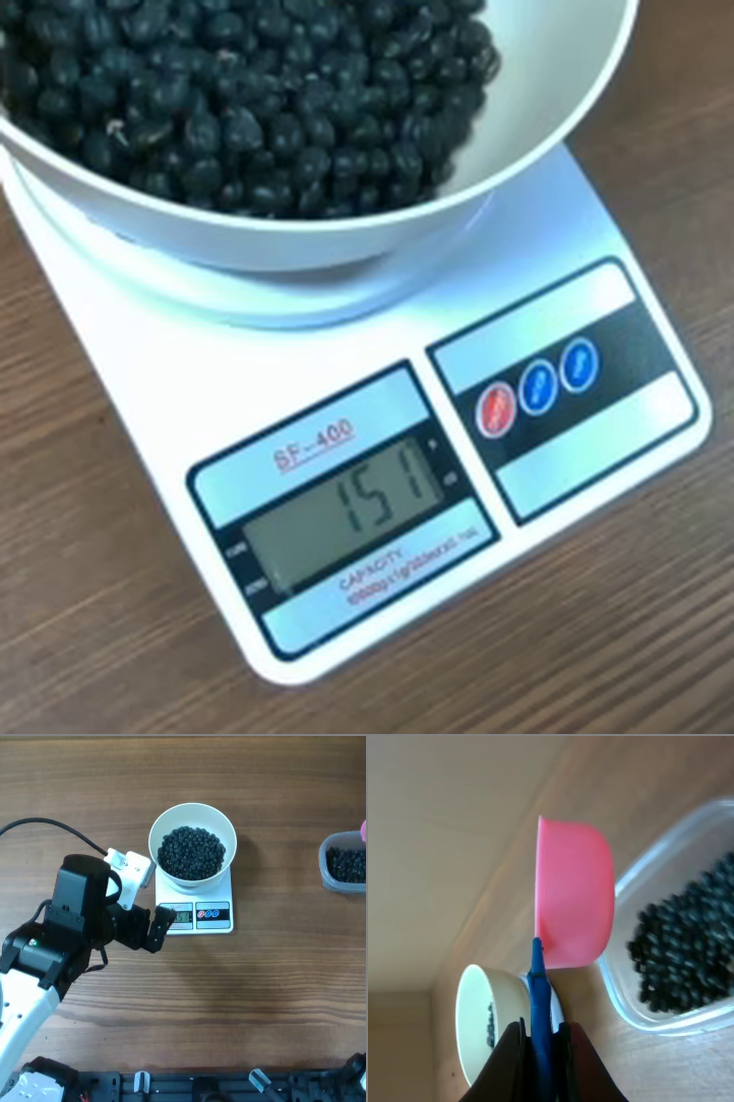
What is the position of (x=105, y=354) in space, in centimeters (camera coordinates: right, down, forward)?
(-6.6, -0.3, 26.5)

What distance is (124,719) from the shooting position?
263 mm

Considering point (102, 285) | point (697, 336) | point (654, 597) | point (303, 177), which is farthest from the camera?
point (697, 336)

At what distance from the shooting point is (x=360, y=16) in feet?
0.905

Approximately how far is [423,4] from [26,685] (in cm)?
20.5

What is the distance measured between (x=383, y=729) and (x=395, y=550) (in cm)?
4.9

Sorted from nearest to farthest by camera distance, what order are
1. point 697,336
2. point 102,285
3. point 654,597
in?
point 102,285 < point 654,597 < point 697,336

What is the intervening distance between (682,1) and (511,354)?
0.164 metres

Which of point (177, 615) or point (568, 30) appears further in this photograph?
point (177, 615)

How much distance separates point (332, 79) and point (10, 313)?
0.360 feet

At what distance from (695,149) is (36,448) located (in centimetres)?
23.0

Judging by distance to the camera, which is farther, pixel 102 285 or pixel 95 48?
pixel 102 285

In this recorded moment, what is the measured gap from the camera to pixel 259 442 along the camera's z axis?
0.873 ft

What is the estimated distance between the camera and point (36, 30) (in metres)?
0.250

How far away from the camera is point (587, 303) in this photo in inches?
11.55

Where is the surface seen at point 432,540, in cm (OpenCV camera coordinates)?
(1.8, 4.6, 27.1)

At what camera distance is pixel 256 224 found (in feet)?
0.642

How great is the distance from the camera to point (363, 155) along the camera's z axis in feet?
0.818

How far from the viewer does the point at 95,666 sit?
0.266m

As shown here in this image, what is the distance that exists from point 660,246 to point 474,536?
0.396ft

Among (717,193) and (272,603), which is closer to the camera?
(272,603)

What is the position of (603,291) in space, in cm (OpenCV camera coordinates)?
(6.9, -2.2, 29.5)

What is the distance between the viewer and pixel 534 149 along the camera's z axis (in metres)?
0.213
